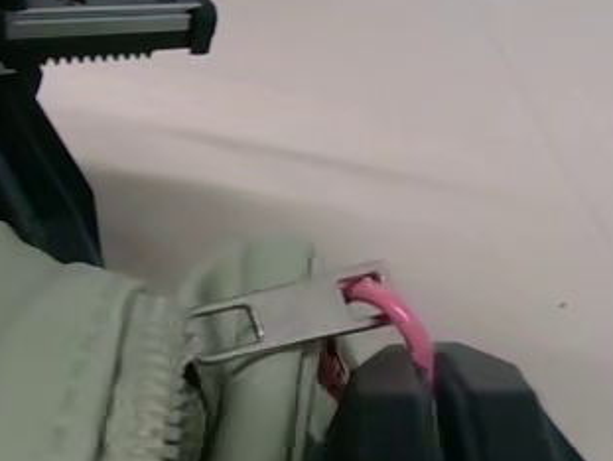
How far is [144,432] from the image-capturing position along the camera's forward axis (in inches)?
2.80

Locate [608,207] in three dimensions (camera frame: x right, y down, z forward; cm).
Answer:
(16.2, -1.2, 41.5)

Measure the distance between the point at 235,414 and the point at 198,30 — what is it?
0.355ft

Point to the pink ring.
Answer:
(395, 314)

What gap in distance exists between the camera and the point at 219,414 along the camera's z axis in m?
0.093

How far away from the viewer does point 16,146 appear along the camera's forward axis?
5.81 inches

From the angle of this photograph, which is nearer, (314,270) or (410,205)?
(314,270)

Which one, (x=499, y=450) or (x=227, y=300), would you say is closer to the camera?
(x=499, y=450)

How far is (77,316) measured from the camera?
82 millimetres

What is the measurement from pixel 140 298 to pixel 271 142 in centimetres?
31.7

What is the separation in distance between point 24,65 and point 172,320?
0.314ft

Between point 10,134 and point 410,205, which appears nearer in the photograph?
point 10,134

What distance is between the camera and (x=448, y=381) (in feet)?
0.265

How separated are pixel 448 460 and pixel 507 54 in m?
0.496

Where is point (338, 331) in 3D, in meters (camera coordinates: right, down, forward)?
(0.004, 0.013, 0.103)

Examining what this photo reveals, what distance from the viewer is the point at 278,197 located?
0.367 meters

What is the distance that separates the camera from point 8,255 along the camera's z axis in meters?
0.090

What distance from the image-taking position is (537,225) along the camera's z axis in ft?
1.281
